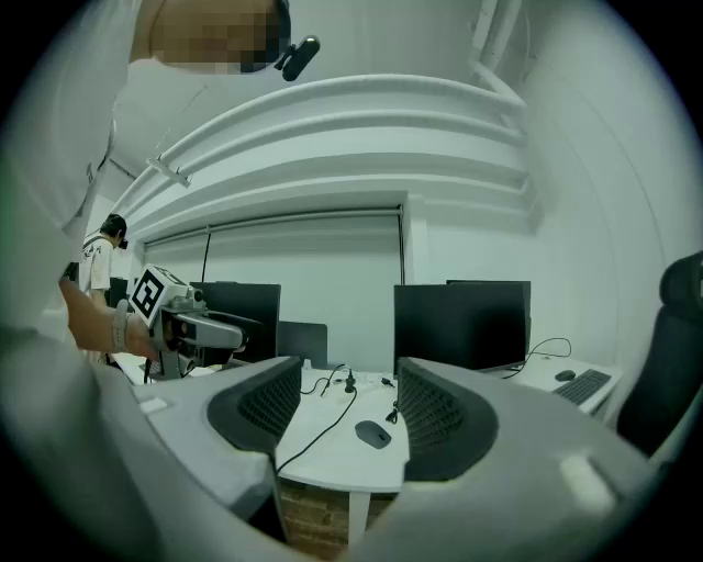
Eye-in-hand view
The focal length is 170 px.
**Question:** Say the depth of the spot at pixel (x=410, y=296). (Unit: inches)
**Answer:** I'd estimate 21.4 in.

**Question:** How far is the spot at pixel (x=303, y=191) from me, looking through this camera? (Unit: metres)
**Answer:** 1.014 m.

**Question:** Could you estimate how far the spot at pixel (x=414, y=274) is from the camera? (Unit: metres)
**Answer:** Maybe 0.860 m.

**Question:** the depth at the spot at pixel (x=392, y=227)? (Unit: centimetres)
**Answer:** 113.6 cm or so.

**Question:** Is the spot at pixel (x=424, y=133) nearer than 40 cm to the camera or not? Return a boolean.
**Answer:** False

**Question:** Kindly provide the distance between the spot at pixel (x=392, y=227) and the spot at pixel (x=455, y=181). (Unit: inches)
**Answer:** The distance is about 22.1 in.

